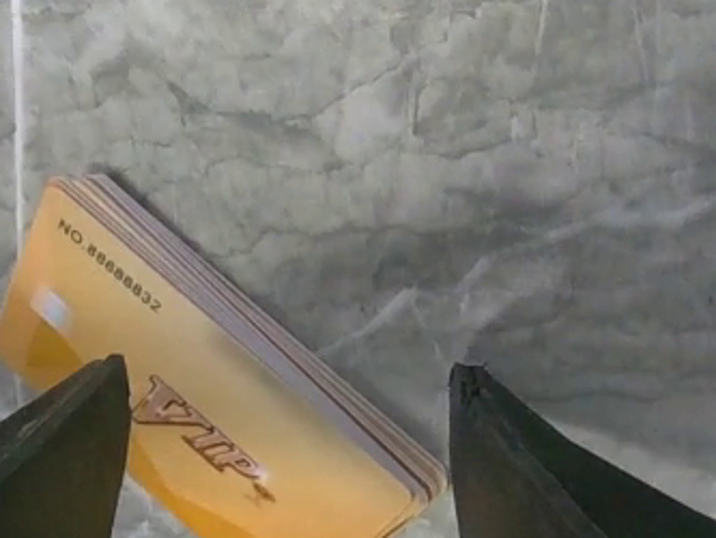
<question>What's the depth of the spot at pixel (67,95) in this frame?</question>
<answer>Approximately 166 millimeters.</answer>
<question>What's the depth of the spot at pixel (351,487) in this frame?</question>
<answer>The depth is 167 millimeters.</answer>
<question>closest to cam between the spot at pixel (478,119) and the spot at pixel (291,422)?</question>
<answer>I'd say the spot at pixel (478,119).</answer>
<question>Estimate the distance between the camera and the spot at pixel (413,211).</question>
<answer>144 millimeters from the camera.</answer>
